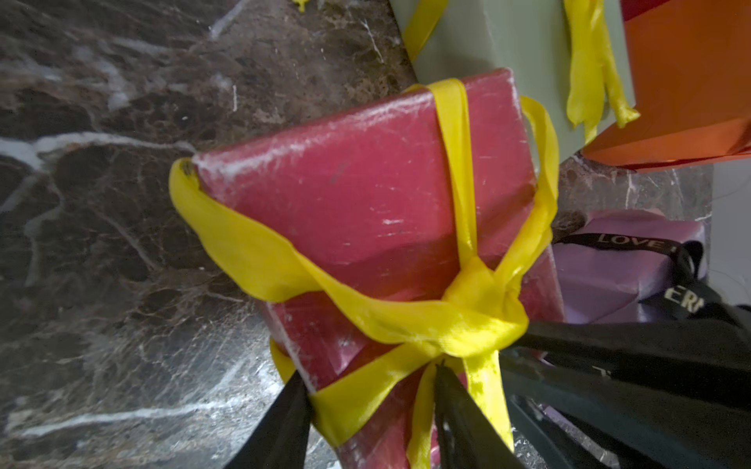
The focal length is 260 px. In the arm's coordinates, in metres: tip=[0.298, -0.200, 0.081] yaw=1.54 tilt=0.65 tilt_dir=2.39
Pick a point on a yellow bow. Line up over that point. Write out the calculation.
Yellow bow: pixel (462, 326)
Going straight down, the gripper lands at: (372, 382)
Gap right in the picture ≈ 0.014 m
Gap up in the picture ≈ 0.025 m
Picture right, in the arm's axes = (cos(yaw), sin(yaw)) = (cos(1.54), sin(1.54)) = (0.031, 1.000)
Picture up, in the arm's axes = (-sin(yaw), cos(yaw)) = (-1.000, 0.031)
Move = gap right × picture right + gap up × picture up = 0.014 × (0.031, 1.000) + 0.025 × (-1.000, 0.031) = (-0.025, 0.015) m
Goal = tip + move = (0.298, -0.200) + (-0.025, 0.015) = (0.273, -0.185) m
Distance to move = √((-0.025)² + 0.015²) = 0.029 m
Already lined up (within 0.02 m)? 0.029 ≥ 0.02, so no
